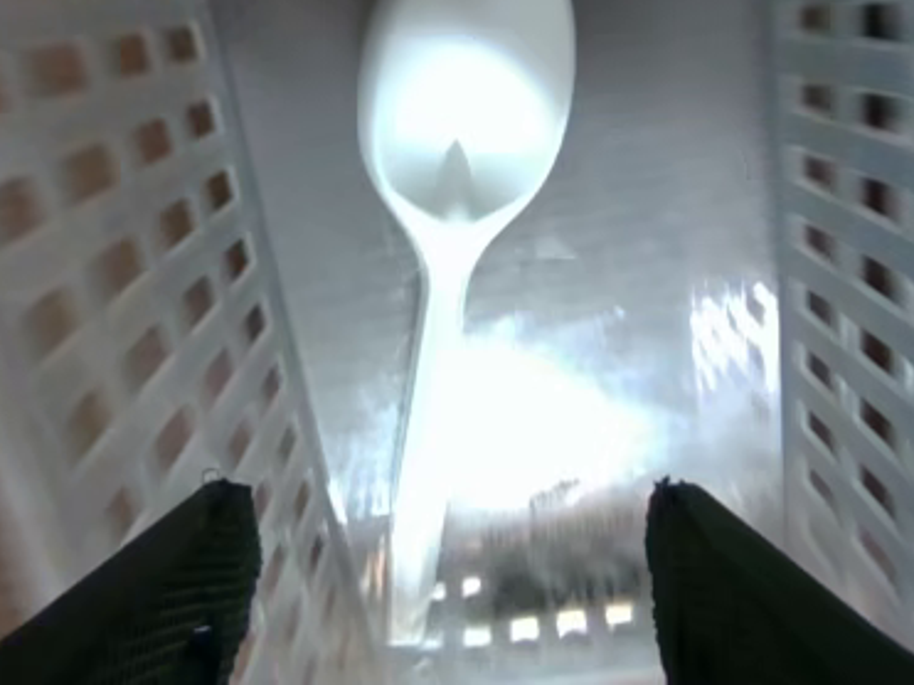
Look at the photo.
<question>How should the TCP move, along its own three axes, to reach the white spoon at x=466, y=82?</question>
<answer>right by 0.2 in, up by 1.4 in, forward by 2.7 in</answer>
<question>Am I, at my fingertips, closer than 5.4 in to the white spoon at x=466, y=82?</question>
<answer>yes</answer>
